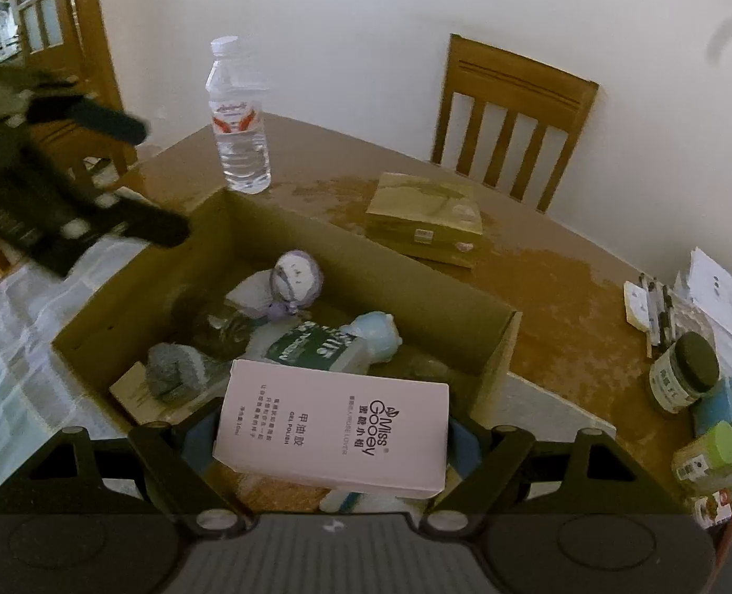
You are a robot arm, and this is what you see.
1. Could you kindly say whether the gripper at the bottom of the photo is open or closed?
Its jaws are partly open, closed around the sides of an object between them.
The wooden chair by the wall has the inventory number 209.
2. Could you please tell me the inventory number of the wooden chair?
209
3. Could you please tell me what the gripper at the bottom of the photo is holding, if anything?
It is holding a pale pink carton with dark printed writing on it.
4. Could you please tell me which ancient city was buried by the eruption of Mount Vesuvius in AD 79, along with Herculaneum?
Pompeii
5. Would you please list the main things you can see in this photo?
I can see a gripper, a pink carton, an open cardboard box with assorted items inside, a water bottle, a yellowish package, some jars, a table and a wooden chair.
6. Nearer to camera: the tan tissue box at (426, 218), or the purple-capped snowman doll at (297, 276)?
purple-capped snowman doll
